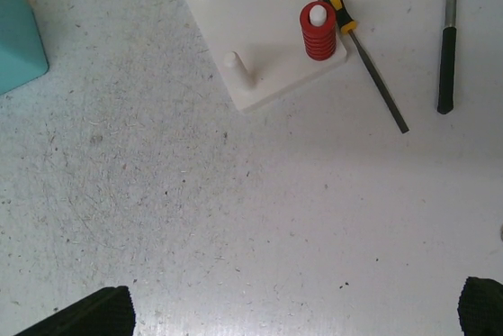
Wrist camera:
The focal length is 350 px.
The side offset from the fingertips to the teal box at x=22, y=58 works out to 0.278 metres left.
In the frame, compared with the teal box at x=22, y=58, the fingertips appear lower.
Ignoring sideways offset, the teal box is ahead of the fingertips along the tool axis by 0.300 metres.
